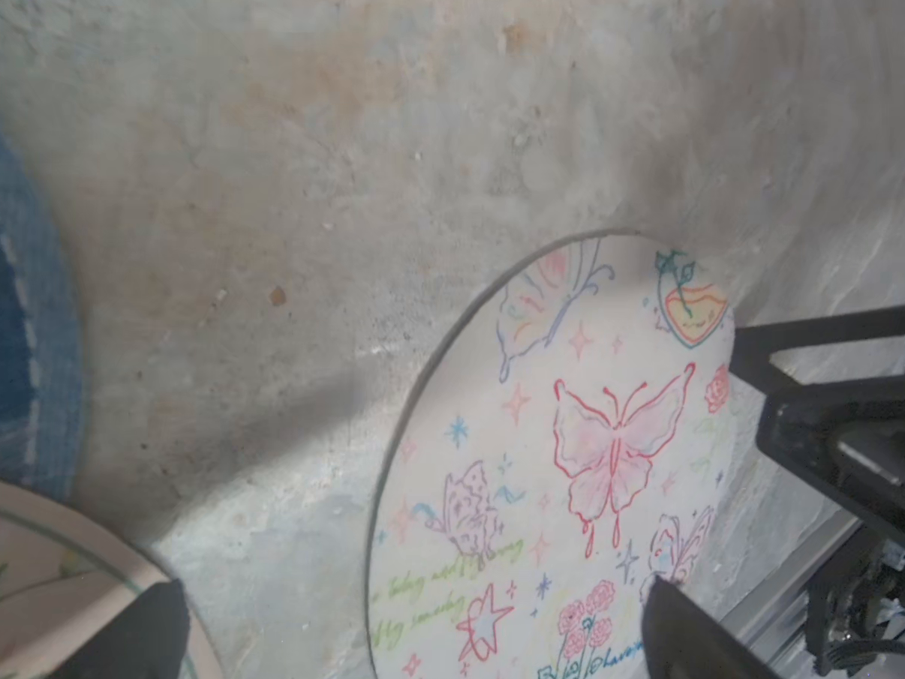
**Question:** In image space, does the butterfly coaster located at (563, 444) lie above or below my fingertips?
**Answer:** above

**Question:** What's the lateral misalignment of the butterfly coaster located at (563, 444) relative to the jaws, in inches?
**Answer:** 1.8 inches to the right

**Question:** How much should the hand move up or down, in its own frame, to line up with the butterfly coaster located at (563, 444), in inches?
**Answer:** 1.1 inches down

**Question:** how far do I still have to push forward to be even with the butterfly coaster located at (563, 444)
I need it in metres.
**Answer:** 0.067 metres

